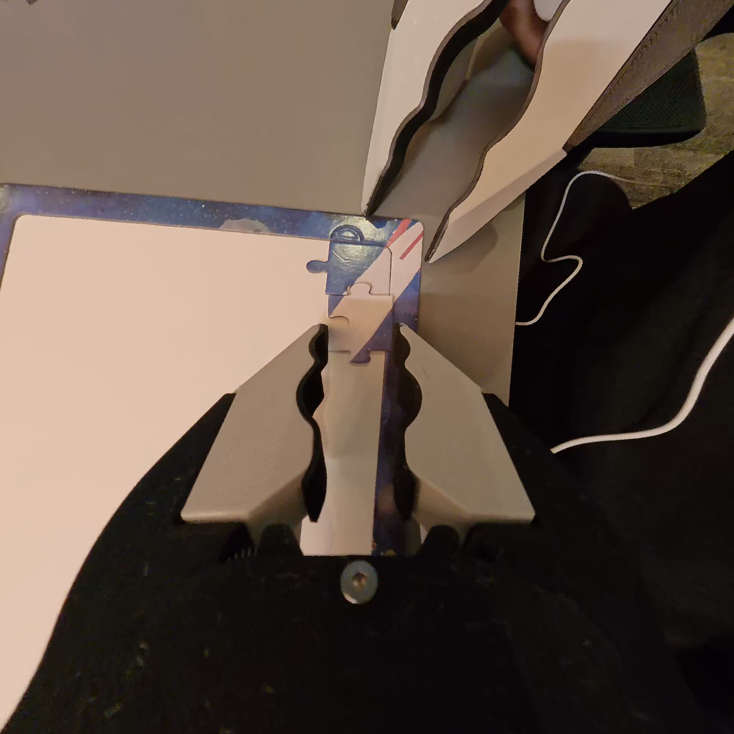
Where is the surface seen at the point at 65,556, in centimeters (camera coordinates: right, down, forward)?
(-13.3, 8.4, 14.1)

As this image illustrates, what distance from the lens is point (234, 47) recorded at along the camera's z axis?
16.9 centimetres

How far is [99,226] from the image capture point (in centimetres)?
15.7

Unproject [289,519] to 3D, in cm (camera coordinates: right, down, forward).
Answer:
(-1.7, 3.3, 7.0)

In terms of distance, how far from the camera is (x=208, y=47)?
16.9cm

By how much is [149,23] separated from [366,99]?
12.4 centimetres

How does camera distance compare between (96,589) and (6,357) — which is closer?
(96,589)

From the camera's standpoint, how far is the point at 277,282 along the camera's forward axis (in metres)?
0.157

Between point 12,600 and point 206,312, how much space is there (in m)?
0.149

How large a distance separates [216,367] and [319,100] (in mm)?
149

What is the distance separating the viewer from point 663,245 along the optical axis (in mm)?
154

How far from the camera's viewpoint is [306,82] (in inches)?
6.64

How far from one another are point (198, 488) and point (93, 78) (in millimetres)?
229

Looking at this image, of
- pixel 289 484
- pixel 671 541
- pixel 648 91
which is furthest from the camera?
pixel 648 91

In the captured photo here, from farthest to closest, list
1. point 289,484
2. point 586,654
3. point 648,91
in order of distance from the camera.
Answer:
point 648,91 → point 289,484 → point 586,654

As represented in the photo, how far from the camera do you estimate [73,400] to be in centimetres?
14.8

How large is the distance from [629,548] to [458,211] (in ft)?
0.508

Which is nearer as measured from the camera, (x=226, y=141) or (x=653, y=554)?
(x=653, y=554)

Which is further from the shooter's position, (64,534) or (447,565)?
(64,534)

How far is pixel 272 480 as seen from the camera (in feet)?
0.230

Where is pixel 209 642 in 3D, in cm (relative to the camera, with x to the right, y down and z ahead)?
(-2.2, 3.8, 4.4)

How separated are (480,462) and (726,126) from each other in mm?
1601

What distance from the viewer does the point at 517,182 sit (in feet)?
0.399
